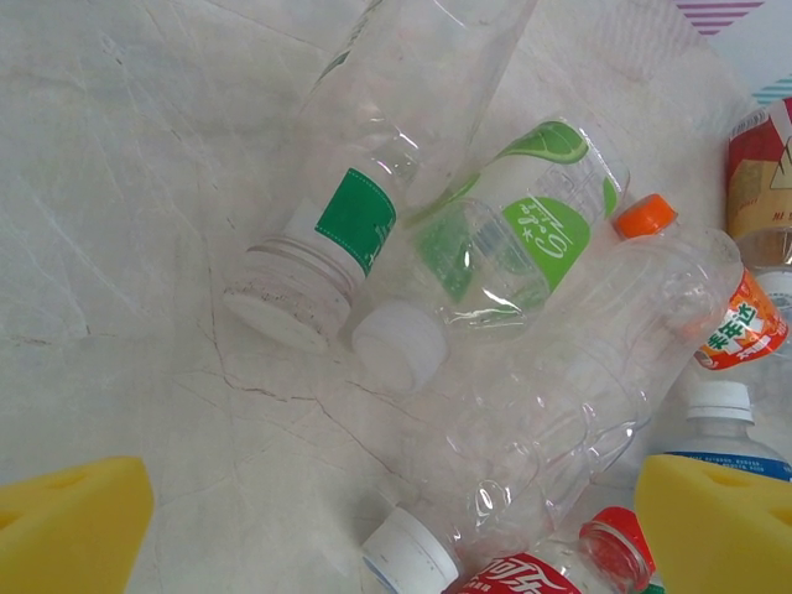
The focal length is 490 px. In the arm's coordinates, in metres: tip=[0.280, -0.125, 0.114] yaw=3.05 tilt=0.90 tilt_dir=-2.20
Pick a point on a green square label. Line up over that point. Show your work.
Green square label: at (353, 217)
Spot straight below the gripper: (242, 464)
Error right in the picture ≈ 0.016 m
Error up in the picture ≈ 0.079 m
Picture right, in the arm's axes = (cos(yaw), sin(yaw)) = (cos(3.05), sin(3.05)) = (-0.996, 0.091)
Picture up, in the arm's axes = (-sin(yaw), cos(yaw)) = (-0.091, -0.996)
Move = error right × picture right + error up × picture up = 0.016 × (-0.996, 0.091) + 0.079 × (-0.091, -0.996) = (-0.023, -0.077) m
Goal = tip + move = (0.280, -0.125) + (-0.023, -0.077) = (0.257, -0.202) m
Distance to move = √((-0.023)² + (-0.077)²) = 0.080 m
Lined up already (within 0.02 m)? 0.080 ≥ 0.02, so no
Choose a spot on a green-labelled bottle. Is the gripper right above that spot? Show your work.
Green-labelled bottle: at (520, 229)
Spot straight below the gripper: (242, 464)
Error right in the picture ≈ 0.083 m
Error up in the picture ≈ 0.085 m
Picture right, in the arm's axes = (cos(yaw), sin(yaw)) = (cos(3.05), sin(3.05)) = (-0.996, 0.091)
Picture up, in the arm's axes = (-sin(yaw), cos(yaw)) = (-0.091, -0.996)
Move = error right × picture right + error up × picture up = 0.083 × (-0.996, 0.091) + 0.085 × (-0.091, -0.996) = (-0.090, -0.077) m
Goal = tip + move = (0.280, -0.125) + (-0.090, -0.077) = (0.190, -0.202) m
Distance to move = √((-0.090)² + (-0.077)²) = 0.118 m
Lined up (within 0.02 m)? 0.118 ≥ 0.02, so no
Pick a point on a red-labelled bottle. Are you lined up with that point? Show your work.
Red-labelled bottle: at (545, 572)
Spot straight below the gripper: (242, 464)
Error right in the picture ≈ 0.100 m
Error up in the picture ≈ -0.039 m
Picture right, in the arm's axes = (cos(yaw), sin(yaw)) = (cos(3.05), sin(3.05)) = (-0.996, 0.091)
Picture up, in the arm's axes = (-sin(yaw), cos(yaw)) = (-0.091, -0.996)
Move = error right × picture right + error up × picture up = 0.100 × (-0.996, 0.091) + (-0.039) × (-0.091, -0.996) = (-0.096, 0.048) m
Goal = tip + move = (0.280, -0.125) + (-0.096, 0.048) = (0.184, -0.077) m
Distance to move = √((-0.096)² + 0.048²) = 0.107 m
Lined up (within 0.02 m)? 0.107 ≥ 0.02, so no
